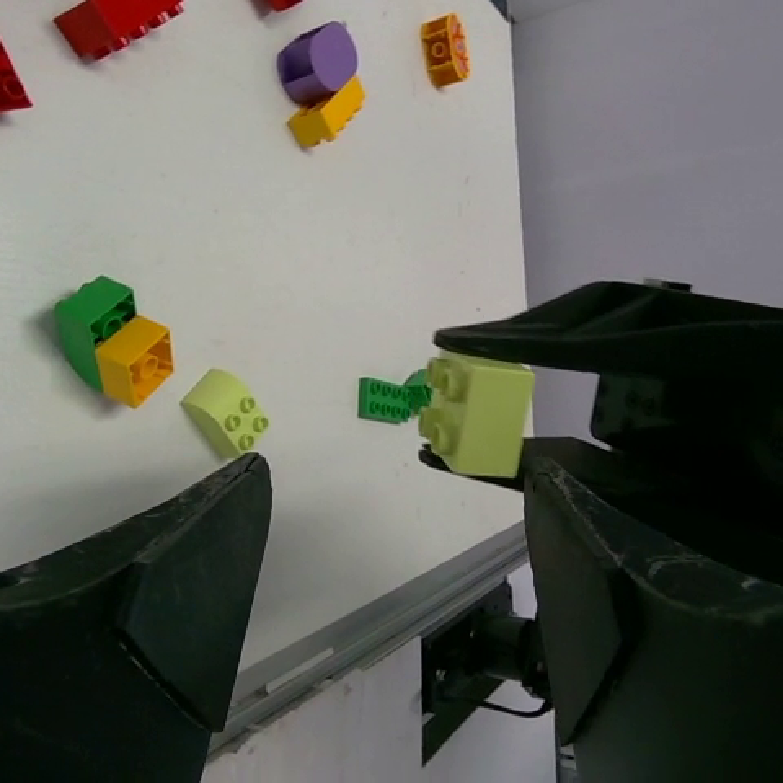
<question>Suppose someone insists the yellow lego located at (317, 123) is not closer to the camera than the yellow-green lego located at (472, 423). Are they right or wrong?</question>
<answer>right</answer>
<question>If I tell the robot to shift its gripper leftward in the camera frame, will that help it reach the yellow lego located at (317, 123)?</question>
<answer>yes</answer>
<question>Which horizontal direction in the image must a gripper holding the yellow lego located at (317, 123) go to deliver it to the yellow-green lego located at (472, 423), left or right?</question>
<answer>right</answer>
